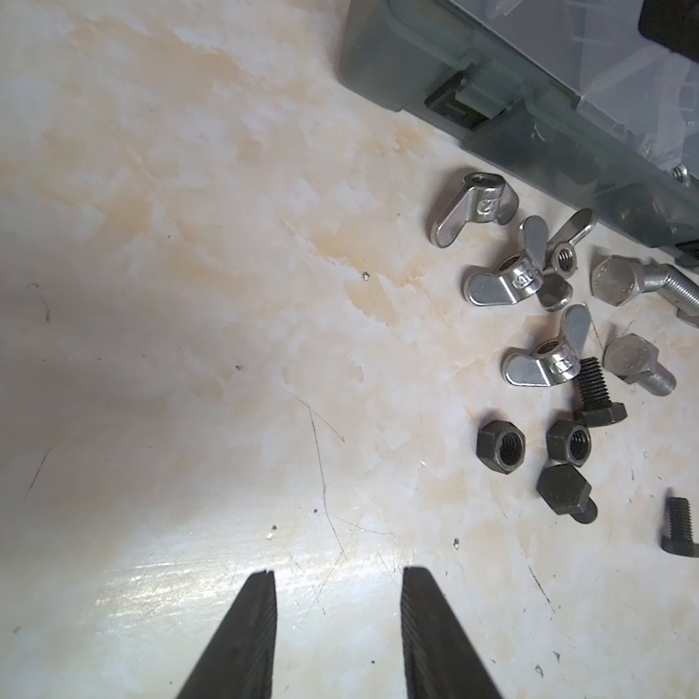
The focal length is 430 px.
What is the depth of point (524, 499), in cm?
22.0
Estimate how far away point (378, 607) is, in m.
0.182
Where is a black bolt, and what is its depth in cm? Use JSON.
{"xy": [678, 542], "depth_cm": 26.2}
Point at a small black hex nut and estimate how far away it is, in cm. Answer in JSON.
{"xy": [502, 441], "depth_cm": 20.7}
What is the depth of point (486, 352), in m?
0.211
